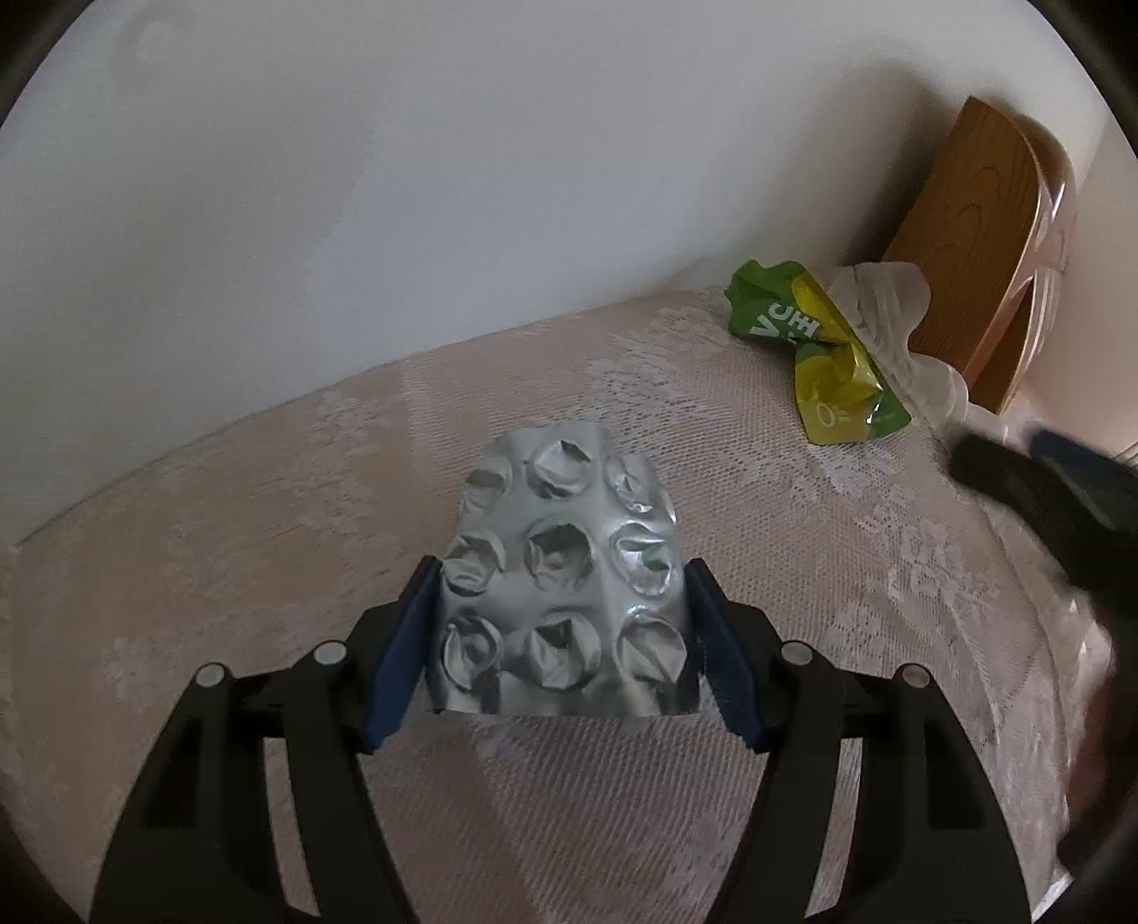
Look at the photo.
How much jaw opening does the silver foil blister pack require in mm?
56 mm
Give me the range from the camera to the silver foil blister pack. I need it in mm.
86 mm
